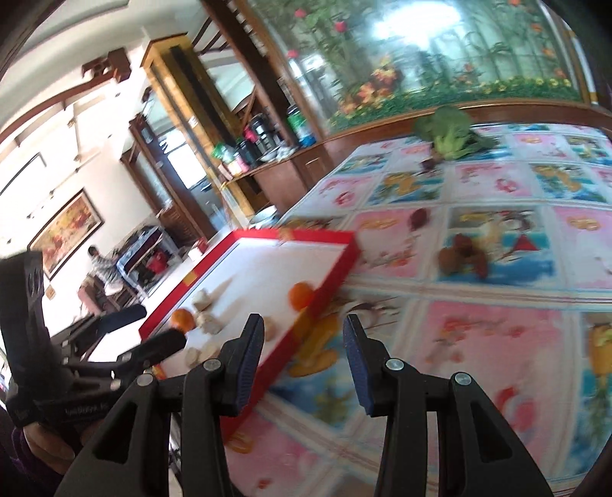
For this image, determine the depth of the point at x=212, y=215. 377.5cm
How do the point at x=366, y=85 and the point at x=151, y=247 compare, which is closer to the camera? the point at x=366, y=85
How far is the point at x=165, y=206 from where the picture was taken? 382.6cm
